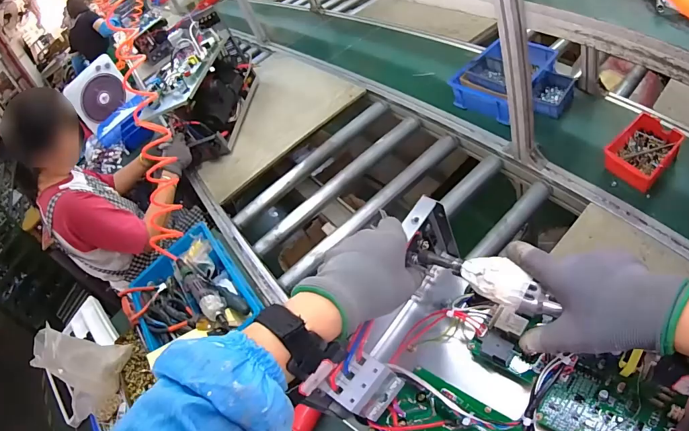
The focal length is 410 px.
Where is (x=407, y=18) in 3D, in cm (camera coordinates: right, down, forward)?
(26.5, -85.5, 164.0)

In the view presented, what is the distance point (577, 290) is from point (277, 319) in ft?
0.758

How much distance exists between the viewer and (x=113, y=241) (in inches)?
43.77

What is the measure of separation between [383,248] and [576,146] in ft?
2.673

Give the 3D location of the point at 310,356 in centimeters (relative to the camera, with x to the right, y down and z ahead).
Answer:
(-2.6, 10.6, 29.9)

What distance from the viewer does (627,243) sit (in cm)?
71.1

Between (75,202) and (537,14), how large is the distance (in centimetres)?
121.7

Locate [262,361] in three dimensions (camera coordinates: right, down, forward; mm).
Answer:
(-57, 101, 271)

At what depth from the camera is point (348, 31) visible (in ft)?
5.915

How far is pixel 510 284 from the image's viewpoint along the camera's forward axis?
0.346 meters

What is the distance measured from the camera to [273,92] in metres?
1.593

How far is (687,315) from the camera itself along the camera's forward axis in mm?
208

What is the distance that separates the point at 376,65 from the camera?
4.781ft

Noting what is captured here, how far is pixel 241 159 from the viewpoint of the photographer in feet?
4.484

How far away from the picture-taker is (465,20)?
1.459m
